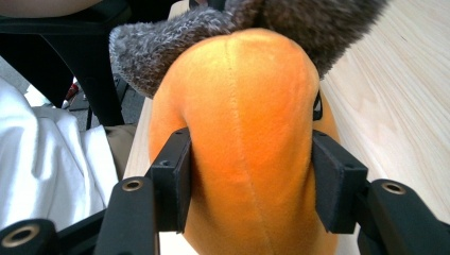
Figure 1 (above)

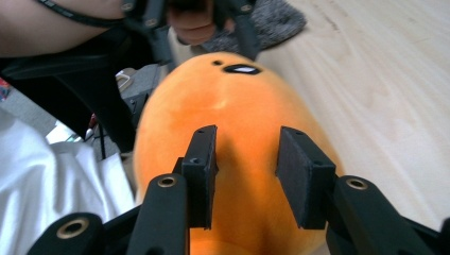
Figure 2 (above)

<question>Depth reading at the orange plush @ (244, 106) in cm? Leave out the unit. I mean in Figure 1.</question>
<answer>7.7</answer>
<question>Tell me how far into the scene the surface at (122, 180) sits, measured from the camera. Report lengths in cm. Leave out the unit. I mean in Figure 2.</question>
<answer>33.4</answer>
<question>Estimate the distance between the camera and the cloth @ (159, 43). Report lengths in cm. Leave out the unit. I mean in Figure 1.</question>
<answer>12.2</answer>
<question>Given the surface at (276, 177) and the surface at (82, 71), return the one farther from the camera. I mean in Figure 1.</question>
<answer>surface at (82, 71)</answer>
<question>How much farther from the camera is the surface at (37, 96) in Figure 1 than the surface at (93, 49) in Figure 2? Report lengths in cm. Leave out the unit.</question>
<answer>97.2</answer>
